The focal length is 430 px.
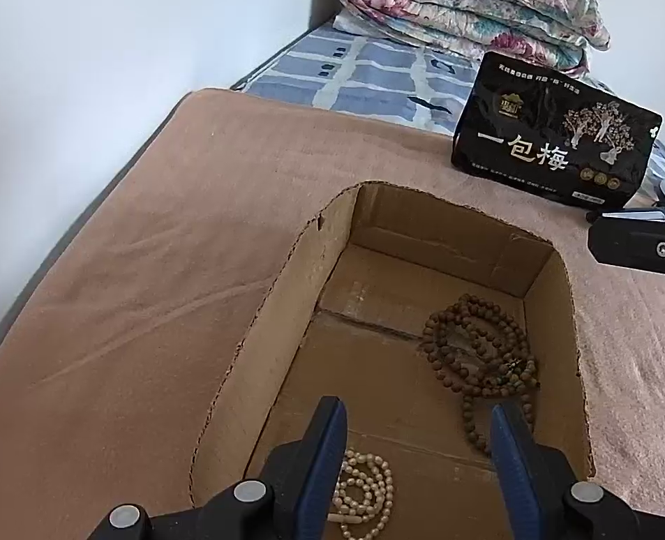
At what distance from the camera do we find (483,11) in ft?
3.001

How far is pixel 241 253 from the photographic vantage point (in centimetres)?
33.5

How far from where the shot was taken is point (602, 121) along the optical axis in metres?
0.403

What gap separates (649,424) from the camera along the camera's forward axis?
24.9 centimetres

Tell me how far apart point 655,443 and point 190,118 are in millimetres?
569

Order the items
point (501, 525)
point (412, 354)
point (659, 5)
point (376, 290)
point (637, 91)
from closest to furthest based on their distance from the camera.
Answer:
1. point (501, 525)
2. point (412, 354)
3. point (376, 290)
4. point (659, 5)
5. point (637, 91)

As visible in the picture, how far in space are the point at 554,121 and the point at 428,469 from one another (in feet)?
1.321

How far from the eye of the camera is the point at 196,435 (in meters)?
0.225

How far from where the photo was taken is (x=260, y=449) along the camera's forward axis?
220 mm

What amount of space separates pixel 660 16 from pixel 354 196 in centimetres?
169.9

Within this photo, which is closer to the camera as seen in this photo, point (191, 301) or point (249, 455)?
point (249, 455)

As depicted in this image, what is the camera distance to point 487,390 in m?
0.247

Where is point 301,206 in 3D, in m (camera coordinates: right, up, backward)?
(-0.029, 0.057, -0.389)

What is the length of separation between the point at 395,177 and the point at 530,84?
7.29 inches

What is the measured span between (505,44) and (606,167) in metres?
0.722

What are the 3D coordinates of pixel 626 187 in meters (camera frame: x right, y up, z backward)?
(0.355, 0.110, -0.435)

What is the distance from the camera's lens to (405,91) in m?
0.703

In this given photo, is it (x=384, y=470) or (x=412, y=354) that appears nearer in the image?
(x=384, y=470)

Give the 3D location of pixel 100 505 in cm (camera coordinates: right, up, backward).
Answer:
(-13.6, -12.3, -18.6)

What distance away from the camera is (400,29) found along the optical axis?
38.39 inches

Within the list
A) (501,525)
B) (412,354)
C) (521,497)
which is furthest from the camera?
(412,354)

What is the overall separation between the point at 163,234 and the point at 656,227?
1.113 ft

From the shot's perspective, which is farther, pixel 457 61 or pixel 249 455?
pixel 457 61
